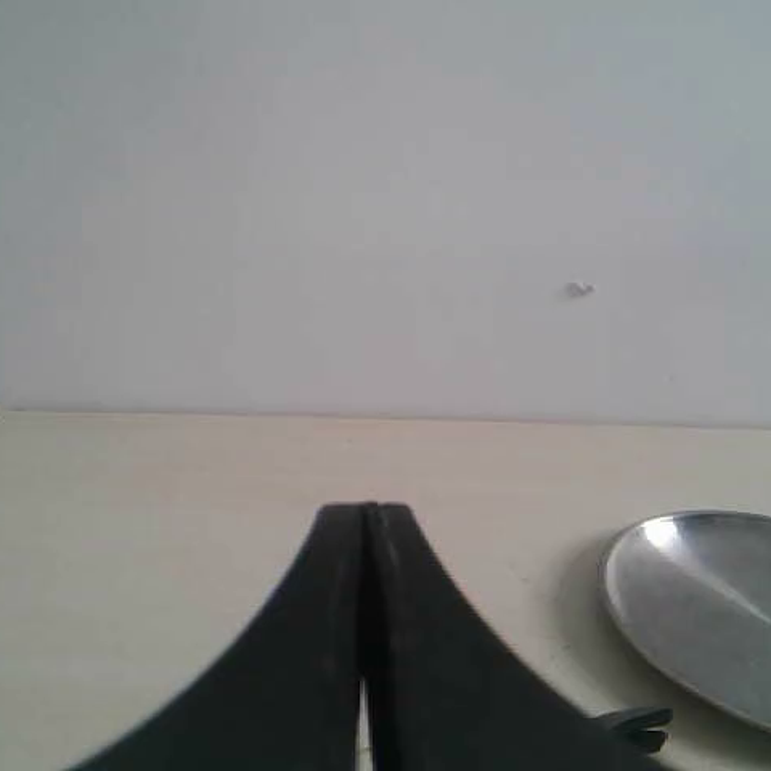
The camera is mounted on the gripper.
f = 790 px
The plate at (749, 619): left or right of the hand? Right
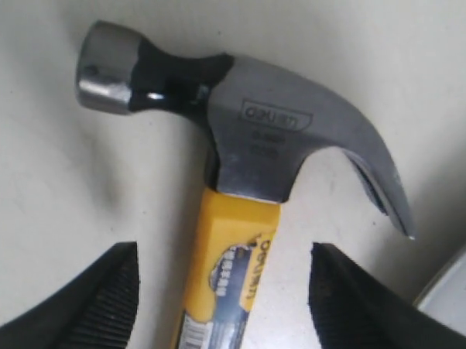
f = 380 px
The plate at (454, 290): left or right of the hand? Right
